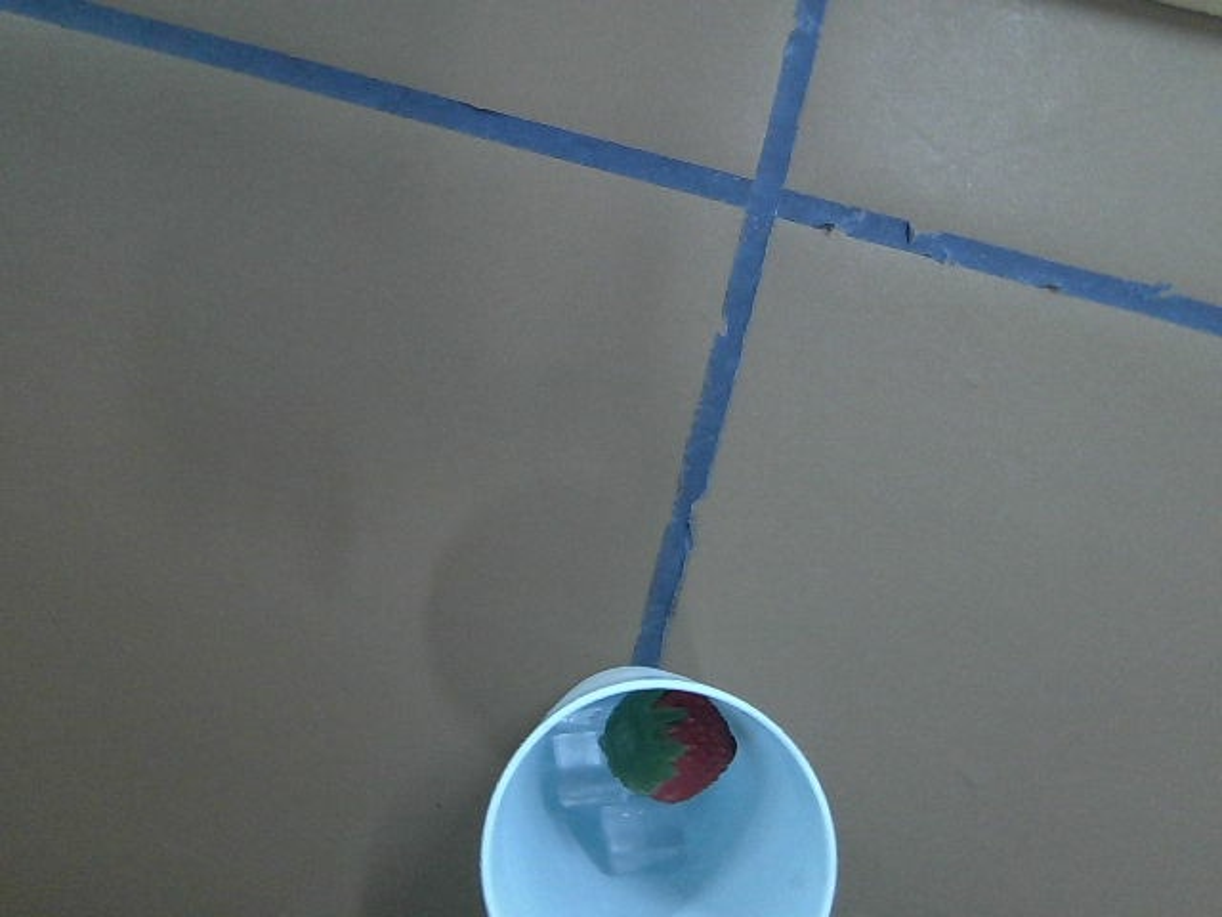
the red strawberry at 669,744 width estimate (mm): 35
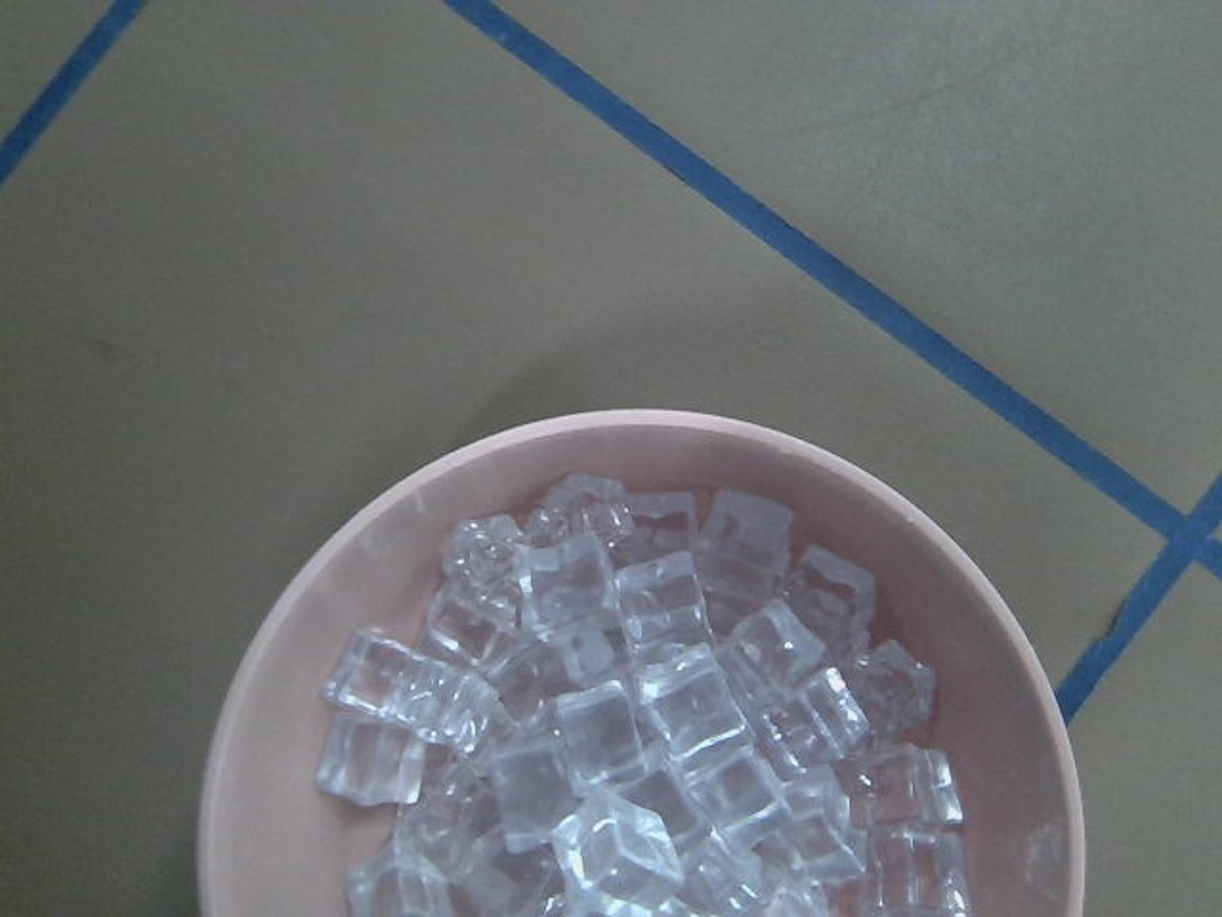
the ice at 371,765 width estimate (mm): 28
